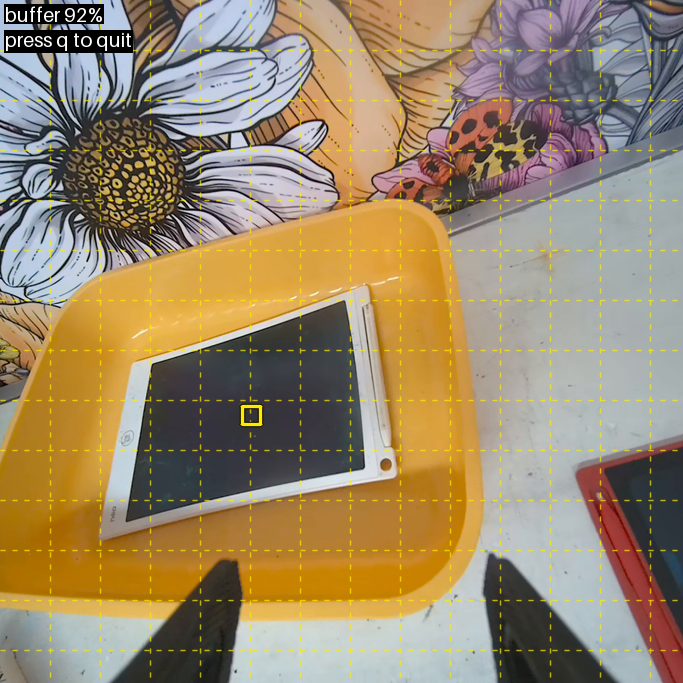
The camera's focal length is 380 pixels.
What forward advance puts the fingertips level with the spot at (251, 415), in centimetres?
20.1 cm

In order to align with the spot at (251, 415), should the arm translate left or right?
Left

